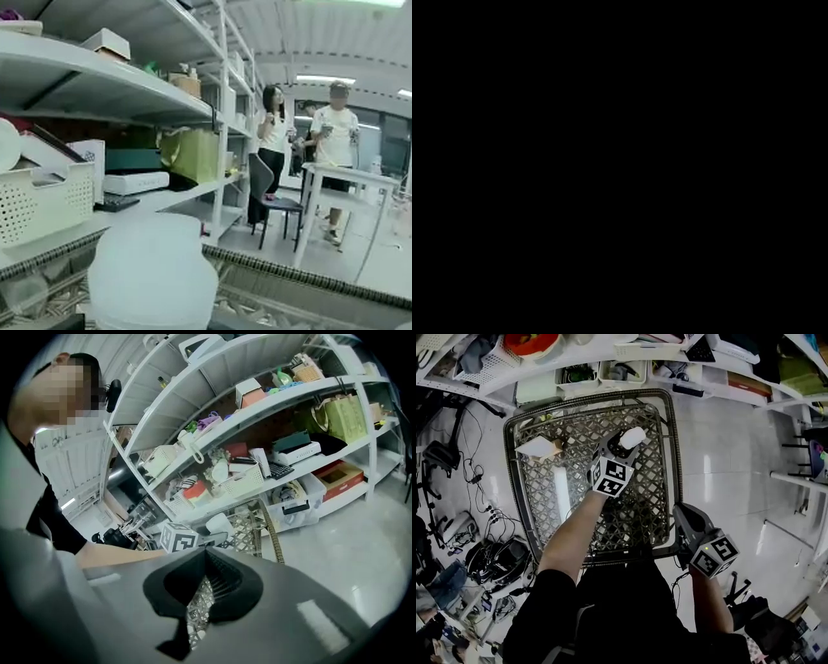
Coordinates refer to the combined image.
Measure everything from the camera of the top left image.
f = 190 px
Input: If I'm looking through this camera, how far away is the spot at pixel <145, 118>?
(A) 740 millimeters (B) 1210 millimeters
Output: B
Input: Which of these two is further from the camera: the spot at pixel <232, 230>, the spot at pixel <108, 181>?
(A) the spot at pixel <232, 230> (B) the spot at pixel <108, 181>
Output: A
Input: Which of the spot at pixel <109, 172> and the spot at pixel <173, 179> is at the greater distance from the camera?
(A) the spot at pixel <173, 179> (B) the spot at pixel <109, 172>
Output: A
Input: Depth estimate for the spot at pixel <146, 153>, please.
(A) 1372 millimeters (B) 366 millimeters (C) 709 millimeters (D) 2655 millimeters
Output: C
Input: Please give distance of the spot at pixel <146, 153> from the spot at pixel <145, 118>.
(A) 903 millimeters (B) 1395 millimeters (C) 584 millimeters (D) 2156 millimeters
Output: C
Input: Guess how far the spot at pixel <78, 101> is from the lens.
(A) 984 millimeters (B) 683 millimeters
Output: B
